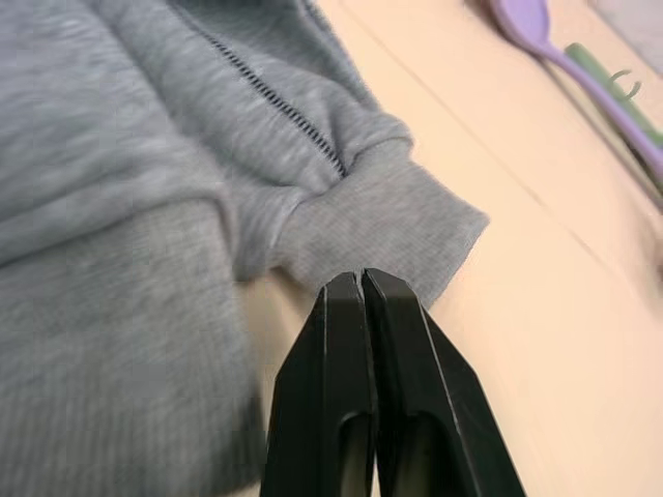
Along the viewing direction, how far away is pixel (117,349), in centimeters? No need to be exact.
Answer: 8 centimeters
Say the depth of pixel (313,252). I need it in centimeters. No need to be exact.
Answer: 11 centimeters
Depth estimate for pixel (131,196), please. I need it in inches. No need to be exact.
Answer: 3 inches
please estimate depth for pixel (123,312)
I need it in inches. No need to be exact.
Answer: 3 inches
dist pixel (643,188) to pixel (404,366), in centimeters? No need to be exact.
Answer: 33 centimeters
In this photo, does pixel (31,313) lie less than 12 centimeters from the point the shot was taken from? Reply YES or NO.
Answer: YES
